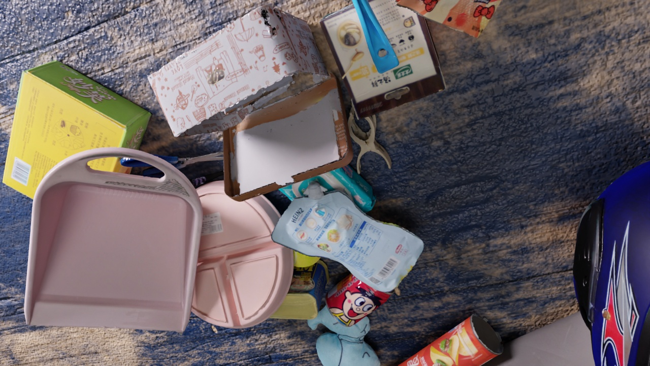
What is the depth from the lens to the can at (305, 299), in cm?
73.9
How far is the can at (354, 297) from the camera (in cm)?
72.6
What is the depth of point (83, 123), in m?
0.66
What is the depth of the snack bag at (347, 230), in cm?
64.2
